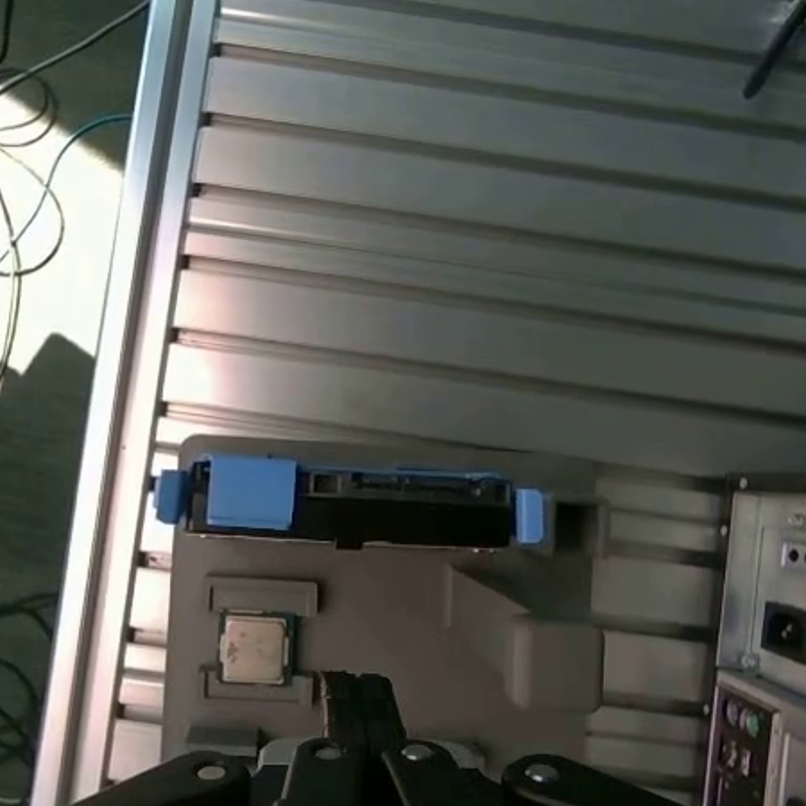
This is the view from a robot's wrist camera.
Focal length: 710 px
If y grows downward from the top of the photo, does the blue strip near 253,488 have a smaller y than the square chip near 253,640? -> Yes.
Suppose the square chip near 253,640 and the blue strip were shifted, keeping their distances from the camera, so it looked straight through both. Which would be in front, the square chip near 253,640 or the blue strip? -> The blue strip.
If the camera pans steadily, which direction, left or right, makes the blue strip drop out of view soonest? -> Right.
